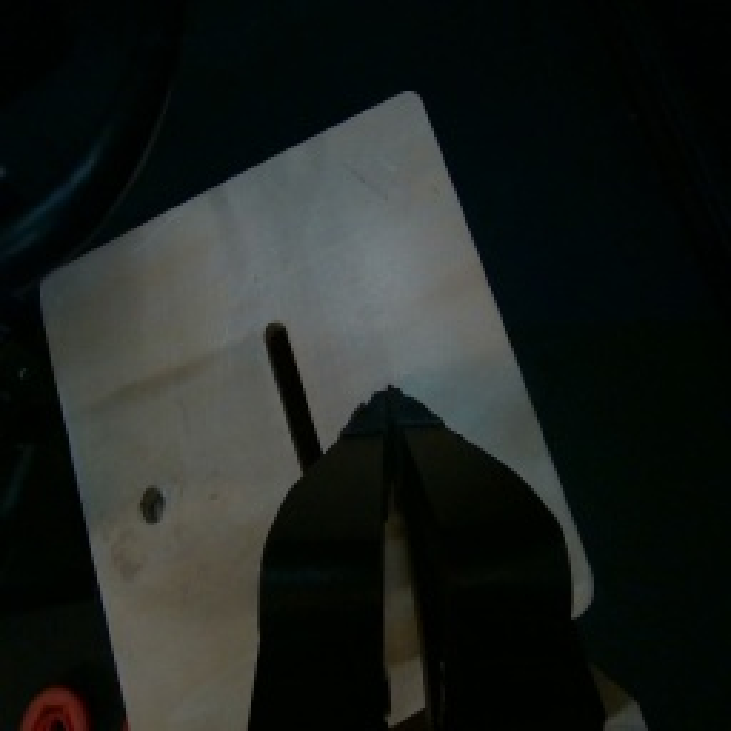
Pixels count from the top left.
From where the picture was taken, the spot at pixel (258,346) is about 6.2 in away.
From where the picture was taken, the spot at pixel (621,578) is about 9.9 in away.
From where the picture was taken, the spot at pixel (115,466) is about 5.9 in away.
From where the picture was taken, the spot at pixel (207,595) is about 5.6 in away.
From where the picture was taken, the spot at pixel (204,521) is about 5.8 in away.
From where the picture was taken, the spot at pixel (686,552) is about 10.0 in away.
